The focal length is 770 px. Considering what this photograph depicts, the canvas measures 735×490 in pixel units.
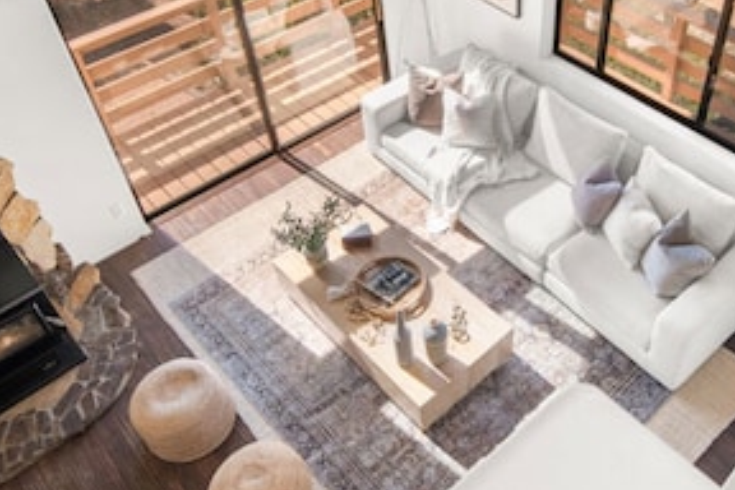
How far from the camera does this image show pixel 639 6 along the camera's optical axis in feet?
16.1

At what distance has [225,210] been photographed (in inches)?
227

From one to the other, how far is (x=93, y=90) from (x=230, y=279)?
1.49m

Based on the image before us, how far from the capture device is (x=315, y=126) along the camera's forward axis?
6264 millimetres

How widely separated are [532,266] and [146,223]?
2697 millimetres

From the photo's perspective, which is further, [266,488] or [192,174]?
[192,174]

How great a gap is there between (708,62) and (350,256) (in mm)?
2503

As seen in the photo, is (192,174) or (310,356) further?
(192,174)

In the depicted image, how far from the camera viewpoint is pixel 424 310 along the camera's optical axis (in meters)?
4.55

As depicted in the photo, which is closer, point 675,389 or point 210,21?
point 675,389

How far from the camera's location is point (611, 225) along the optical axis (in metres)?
4.54

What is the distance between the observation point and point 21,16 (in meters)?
4.40

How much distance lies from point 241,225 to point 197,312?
750 millimetres

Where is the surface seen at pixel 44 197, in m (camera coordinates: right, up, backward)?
(-1.89, 0.31, -5.06)

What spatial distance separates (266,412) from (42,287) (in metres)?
1.38

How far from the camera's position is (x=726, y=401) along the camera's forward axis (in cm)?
418

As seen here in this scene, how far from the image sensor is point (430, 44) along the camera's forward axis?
6156mm

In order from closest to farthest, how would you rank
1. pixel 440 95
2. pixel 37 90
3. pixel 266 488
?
pixel 266 488, pixel 37 90, pixel 440 95

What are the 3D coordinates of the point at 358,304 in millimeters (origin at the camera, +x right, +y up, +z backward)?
(-23, -337, -4624)

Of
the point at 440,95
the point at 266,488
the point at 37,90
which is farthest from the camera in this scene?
the point at 440,95

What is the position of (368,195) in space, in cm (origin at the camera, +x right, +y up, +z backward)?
(4, 37, -565)

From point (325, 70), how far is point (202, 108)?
1.00 metres

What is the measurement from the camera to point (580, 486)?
73cm
